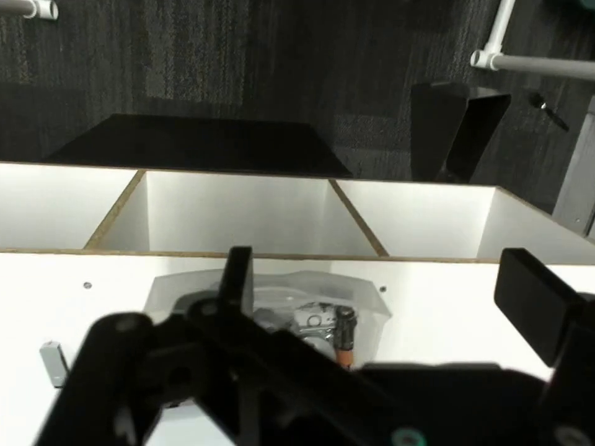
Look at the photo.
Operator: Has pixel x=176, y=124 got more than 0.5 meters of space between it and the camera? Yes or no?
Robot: Yes.
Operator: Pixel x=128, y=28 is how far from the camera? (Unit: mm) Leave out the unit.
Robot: 1060
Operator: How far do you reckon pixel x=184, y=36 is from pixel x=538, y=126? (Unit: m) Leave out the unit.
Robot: 0.971
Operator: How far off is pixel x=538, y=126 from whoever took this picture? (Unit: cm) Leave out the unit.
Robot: 126.9
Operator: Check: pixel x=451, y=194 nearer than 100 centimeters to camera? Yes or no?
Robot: Yes.
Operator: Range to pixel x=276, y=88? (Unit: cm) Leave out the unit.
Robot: 114.6
